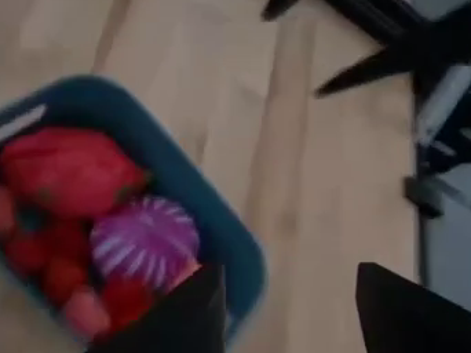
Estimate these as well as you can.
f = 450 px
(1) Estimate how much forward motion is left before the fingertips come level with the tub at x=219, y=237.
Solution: The forward offset of the tub at x=219, y=237 from the gripper's fingertips along the gripper's pointing direction is 14.8 centimetres.
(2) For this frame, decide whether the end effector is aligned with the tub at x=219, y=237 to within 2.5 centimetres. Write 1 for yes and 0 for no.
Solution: 0
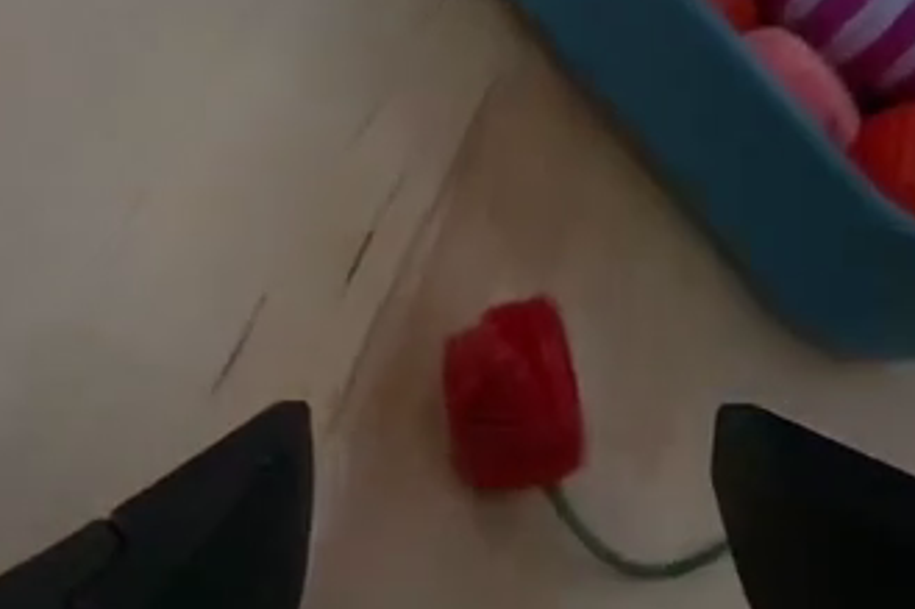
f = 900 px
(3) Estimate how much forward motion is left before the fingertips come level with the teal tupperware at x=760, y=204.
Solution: The forward offset of the teal tupperware at x=760, y=204 from the gripper's fingertips along the gripper's pointing direction is 3.4 centimetres.
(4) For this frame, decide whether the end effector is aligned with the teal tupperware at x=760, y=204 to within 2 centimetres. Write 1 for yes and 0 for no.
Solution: 0
